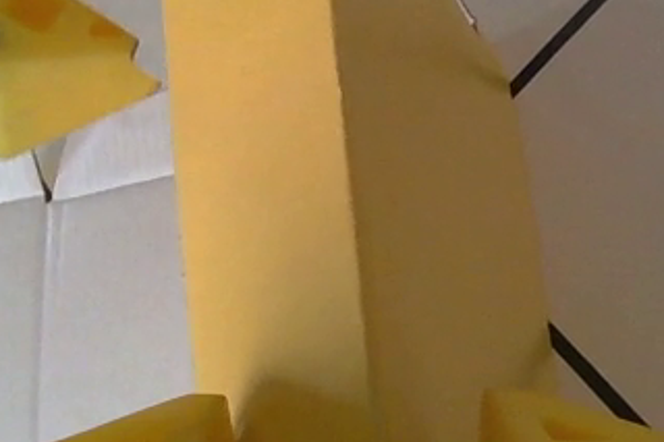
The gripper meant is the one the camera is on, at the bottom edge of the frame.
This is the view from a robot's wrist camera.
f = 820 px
What's the vertical misalignment between the gripper heading and the paper box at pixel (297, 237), seen in the wrist cam? No need to be exact.

About 2 cm up.

